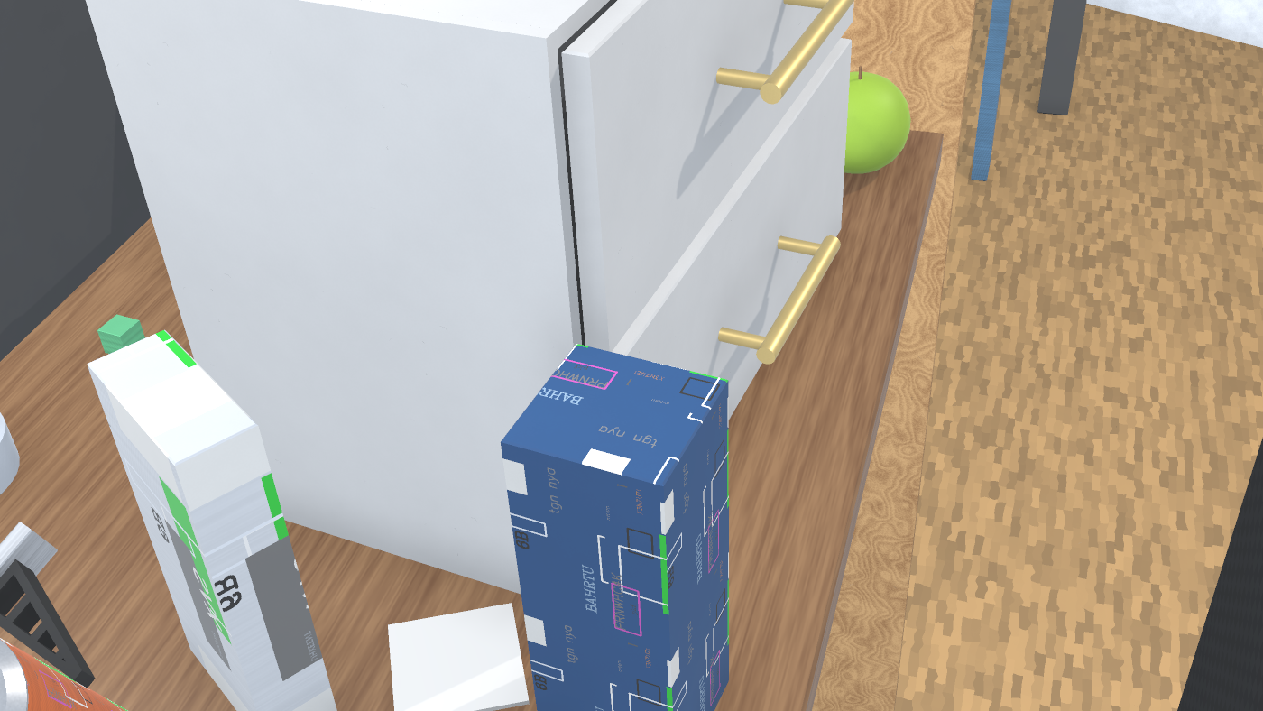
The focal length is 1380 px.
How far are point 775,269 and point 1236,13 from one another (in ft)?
8.948

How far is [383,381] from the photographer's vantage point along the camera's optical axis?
676mm

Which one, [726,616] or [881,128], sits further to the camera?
[881,128]

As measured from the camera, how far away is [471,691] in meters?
0.679

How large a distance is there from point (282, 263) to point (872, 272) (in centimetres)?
44.7

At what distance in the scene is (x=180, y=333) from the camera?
93.3 centimetres

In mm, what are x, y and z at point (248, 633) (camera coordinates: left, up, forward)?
(169, -123, 608)

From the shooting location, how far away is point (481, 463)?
2.237ft

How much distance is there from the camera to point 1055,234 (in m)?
2.569

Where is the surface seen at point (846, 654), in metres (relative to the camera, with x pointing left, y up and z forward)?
(-0.247, -0.344, 1.585)

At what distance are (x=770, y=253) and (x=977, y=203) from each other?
1945mm

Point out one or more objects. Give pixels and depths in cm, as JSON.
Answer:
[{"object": "box", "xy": [214, 525], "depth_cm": 56.8}, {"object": "cube", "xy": [120, 333], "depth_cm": 90.3}]

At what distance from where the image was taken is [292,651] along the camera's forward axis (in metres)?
0.632

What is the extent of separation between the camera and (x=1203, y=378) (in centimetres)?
222.0

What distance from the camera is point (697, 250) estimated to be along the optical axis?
0.704 m

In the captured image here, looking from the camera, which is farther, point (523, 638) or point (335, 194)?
point (523, 638)

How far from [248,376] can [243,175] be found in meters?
0.130

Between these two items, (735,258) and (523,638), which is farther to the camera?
(735,258)
